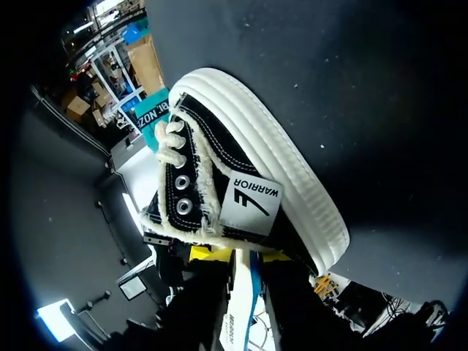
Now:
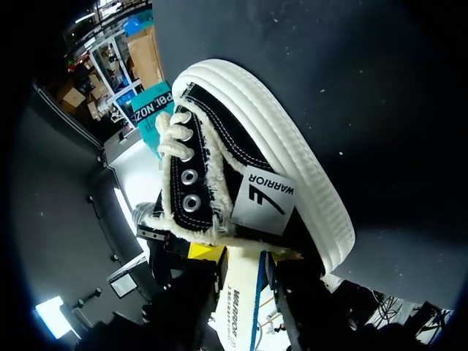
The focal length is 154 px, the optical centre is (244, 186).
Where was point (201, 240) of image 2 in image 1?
[192, 240]
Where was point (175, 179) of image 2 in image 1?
[170, 185]
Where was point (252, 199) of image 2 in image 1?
[237, 201]
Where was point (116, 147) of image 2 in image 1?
[123, 153]
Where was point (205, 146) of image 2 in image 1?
[196, 153]
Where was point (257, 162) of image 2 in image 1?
[244, 166]
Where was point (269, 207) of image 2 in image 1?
[254, 209]
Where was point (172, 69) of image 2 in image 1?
[171, 76]
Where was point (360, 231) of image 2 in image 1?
[354, 231]
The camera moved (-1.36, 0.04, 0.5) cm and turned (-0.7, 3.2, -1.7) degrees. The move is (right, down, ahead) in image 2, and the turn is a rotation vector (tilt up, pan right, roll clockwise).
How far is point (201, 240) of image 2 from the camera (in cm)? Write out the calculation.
Match in image 1: (192, 240)
Lens distortion: small
With the camera's turn undone = (192, 240) rotated by (0.7, -3.2, 1.7) degrees = (181, 237)
Disparity in x = 181 - 201 = -20 px
Pixels from centre = 181 - 244 = -63 px
Depth = (focal length * move right - pixels from centre * move ahead) / disparity = (154 * (-1.36) - (-63) * 0.5) / (-20) = (-209.44 - (-31.5)) / (-20) = -177.94 / (-20) = 8.9 cm
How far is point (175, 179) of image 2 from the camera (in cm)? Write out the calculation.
Match in image 1: (170, 185)
Lens distortion: too large to triangulate
Depth ≈ 9.7 cm
